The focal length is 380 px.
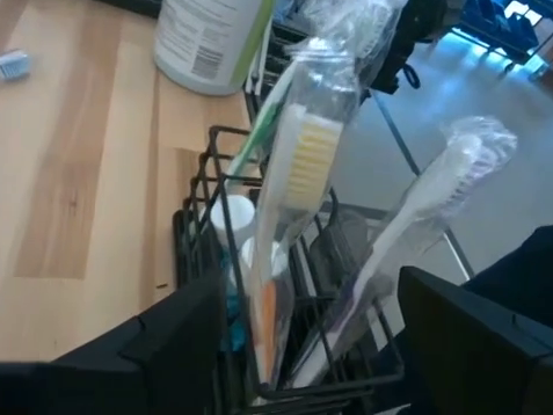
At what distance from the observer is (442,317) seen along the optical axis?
0.08 metres

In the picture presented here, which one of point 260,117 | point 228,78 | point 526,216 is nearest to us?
point 260,117

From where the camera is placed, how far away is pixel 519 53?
168.58 inches

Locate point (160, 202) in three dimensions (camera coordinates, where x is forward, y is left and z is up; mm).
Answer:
(300, 92, 4)

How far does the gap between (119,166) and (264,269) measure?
0.723ft

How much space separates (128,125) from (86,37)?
13.5 cm

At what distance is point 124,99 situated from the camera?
1.178 ft

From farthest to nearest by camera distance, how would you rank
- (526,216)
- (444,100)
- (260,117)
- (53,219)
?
(444,100), (526,216), (53,219), (260,117)

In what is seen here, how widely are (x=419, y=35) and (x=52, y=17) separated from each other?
0.48 m

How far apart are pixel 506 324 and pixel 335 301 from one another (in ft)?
0.34

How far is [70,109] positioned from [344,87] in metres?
0.30

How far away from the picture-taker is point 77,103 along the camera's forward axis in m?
0.33

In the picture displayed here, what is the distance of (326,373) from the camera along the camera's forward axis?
17.2 cm

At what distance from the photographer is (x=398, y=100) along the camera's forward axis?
9.247 feet

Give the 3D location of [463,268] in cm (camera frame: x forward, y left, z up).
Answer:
(184.8, -93.2, -30.4)

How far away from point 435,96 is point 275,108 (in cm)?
336.2

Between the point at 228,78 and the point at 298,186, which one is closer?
the point at 298,186

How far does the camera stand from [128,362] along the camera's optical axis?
0.06m

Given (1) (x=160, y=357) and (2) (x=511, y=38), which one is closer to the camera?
(1) (x=160, y=357)

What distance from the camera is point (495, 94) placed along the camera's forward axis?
3.87 m

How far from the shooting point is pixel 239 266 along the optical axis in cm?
16.8

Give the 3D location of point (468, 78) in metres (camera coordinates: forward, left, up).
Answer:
(3.871, -2.008, 1.348)
